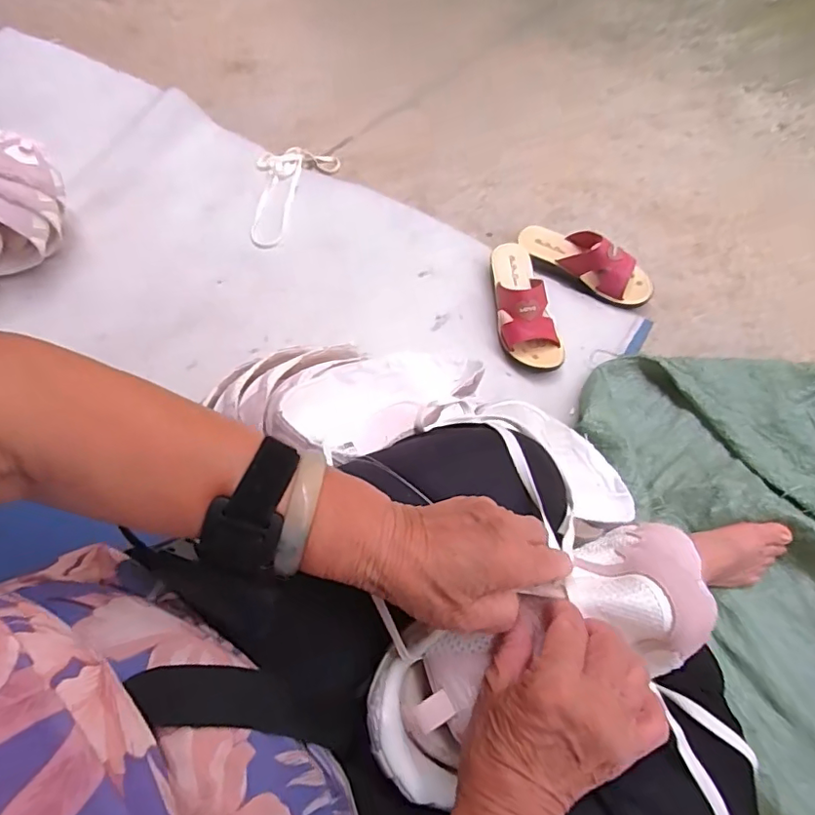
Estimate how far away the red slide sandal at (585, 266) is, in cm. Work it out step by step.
Endpoints: (523, 228), (648, 301)
Physical size ≈ 23.8 cm
Apparent size = √((648 - 523)² + (301 - 228)²) = 145 px
Focal length ≈ 550 px
Distance from the camera = focal length · physical size / apparent size = 550 · 23.8 / 145 = 90.3 cm
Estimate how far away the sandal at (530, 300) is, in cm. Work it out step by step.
Endpoints: (501, 244), (539, 370)
Physical size ≈ 20.7 cm
Apparent size = √((539 - 501)² + (370 - 244)²) = 132 px
Distance from the camera = focal length · physical size / apparent size = 550 · 20.7 / 132 = 86.2 cm
